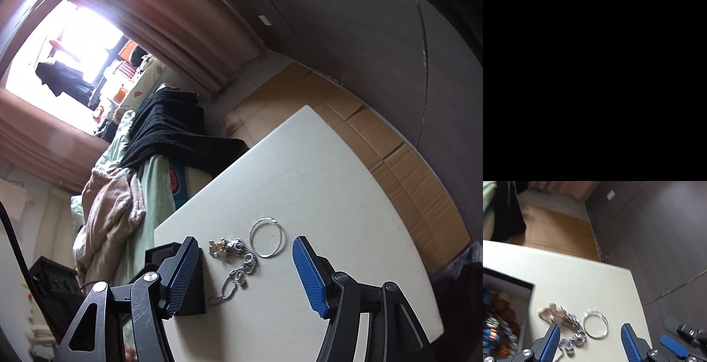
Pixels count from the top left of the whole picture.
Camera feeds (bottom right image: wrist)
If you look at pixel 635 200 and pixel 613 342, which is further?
pixel 635 200

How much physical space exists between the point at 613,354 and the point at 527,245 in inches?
30.73

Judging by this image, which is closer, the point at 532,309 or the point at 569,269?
the point at 532,309

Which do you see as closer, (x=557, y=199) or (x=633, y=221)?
(x=633, y=221)

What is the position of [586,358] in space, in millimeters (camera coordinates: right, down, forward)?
(-13, 136, 183)

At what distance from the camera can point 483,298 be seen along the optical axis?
11.9 centimetres

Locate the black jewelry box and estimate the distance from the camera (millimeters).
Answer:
(484, 316), 112 millimeters

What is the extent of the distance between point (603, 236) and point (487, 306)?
105.8 centimetres

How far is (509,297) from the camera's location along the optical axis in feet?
0.500

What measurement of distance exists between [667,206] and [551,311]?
80.2cm

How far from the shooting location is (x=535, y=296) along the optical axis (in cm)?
19.5

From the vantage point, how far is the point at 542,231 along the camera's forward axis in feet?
2.946

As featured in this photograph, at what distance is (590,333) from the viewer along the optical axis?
213mm

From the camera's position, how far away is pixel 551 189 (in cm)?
120.8

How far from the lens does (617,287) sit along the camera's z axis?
31.4 centimetres

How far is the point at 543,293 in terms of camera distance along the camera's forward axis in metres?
0.206

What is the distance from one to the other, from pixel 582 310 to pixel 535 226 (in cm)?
87.6

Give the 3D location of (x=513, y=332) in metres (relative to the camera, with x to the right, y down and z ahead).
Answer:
(-0.100, 0.073, 0.133)
